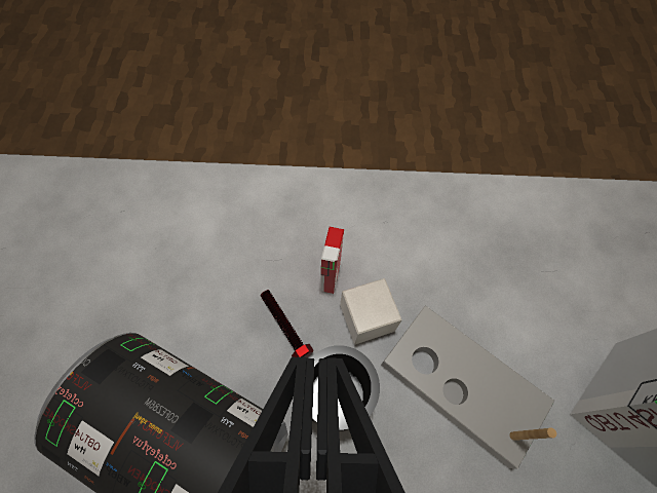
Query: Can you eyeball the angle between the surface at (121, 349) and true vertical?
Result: Approx. 46 degrees.
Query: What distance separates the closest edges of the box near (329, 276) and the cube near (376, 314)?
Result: Approx. 0.4 in.
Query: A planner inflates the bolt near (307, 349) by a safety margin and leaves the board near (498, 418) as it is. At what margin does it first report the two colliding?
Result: Approx. 1.8 in.
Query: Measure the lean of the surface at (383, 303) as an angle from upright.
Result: Approx. 90 degrees.
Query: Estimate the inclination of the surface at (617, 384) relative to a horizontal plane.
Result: Approx. 90 degrees.
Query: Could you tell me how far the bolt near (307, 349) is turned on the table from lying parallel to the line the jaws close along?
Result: Approx. 55 degrees.
